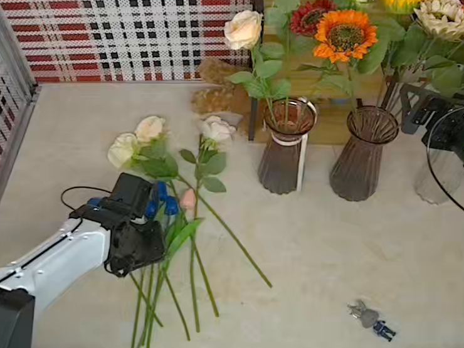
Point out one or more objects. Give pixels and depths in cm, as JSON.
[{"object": "large cream sunflower", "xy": [441, 12], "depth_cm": 75.4}, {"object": "red gerbera flower", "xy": [304, 17], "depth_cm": 79.2}, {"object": "dark ribbed glass vase", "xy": [357, 167], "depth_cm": 93.5}, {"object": "pink glass vase", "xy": [288, 121], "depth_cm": 93.4}, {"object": "clear glass vase", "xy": [442, 170], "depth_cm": 91.4}, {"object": "small grey figurine keychain", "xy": [369, 317], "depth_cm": 83.5}]
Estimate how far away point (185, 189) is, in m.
1.02
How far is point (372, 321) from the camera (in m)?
0.83
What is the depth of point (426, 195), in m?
1.01
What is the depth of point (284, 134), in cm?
87.6
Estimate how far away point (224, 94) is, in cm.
110.8
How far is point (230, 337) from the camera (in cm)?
83.9
